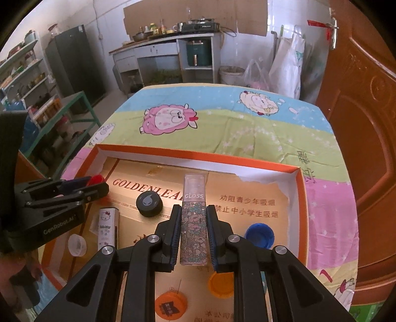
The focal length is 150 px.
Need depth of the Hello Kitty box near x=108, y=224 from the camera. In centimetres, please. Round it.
14
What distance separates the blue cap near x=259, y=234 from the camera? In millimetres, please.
131
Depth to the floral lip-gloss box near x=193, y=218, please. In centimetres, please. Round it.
11
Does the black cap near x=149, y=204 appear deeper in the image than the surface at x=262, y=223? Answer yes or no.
yes
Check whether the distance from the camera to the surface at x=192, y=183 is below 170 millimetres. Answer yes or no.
yes
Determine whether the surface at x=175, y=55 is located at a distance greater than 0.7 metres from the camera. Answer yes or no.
yes
